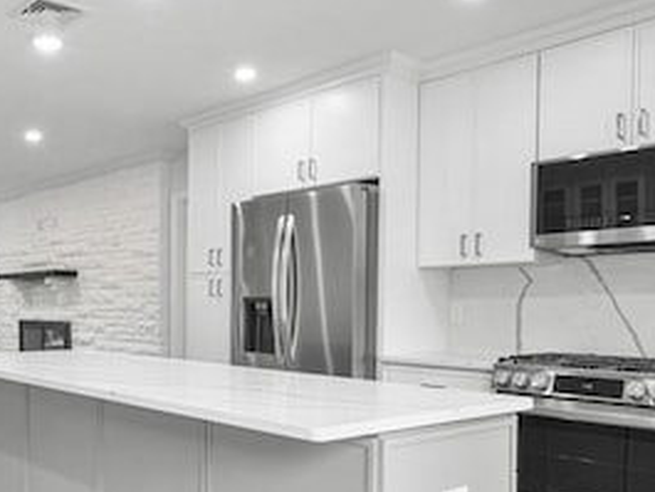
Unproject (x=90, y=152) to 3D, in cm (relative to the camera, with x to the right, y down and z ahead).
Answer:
(-203, -81, 625)

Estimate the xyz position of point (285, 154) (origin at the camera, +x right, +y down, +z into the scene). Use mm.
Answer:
(-277, -535, 4609)

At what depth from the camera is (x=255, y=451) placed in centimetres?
209

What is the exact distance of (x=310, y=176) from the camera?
449 centimetres

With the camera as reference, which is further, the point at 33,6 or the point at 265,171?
the point at 265,171

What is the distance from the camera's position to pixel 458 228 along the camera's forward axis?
4.21 metres

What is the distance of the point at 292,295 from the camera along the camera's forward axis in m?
4.35

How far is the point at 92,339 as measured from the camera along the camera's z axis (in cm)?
707

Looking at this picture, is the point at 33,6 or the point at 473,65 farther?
the point at 473,65

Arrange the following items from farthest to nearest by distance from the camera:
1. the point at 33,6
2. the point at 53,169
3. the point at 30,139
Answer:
the point at 53,169 → the point at 30,139 → the point at 33,6

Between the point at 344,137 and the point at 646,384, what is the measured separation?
196cm

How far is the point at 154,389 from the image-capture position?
2.24 m

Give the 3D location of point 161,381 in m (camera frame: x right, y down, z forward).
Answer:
(-0.56, 0.46, 2.47)

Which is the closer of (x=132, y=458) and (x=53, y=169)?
(x=132, y=458)

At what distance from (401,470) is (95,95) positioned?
3457 mm

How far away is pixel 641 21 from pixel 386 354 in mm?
1843

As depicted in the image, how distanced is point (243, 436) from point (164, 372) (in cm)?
82

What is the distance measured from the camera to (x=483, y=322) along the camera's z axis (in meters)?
4.43

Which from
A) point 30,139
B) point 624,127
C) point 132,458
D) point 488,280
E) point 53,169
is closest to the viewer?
point 132,458

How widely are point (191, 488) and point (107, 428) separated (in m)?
0.52

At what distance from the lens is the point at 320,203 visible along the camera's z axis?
14.1 ft

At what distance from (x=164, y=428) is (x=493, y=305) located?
2.46 m

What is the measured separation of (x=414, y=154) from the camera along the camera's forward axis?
172 inches
